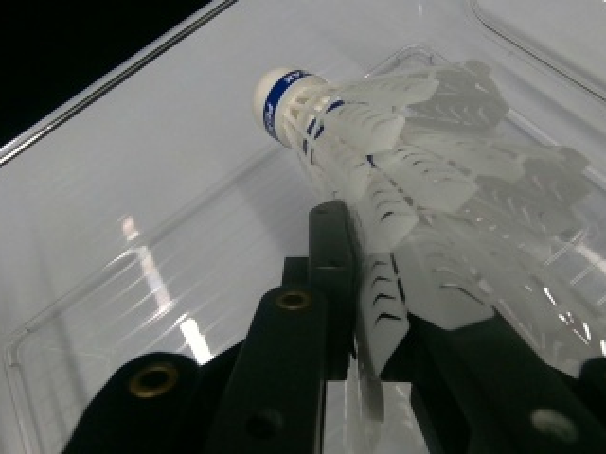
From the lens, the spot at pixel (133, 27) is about 0.28 m away.
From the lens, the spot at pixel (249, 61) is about 0.24 m away.
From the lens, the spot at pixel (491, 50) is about 0.20 m away.
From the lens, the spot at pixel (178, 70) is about 0.25 m away.
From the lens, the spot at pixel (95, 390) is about 0.18 m away.
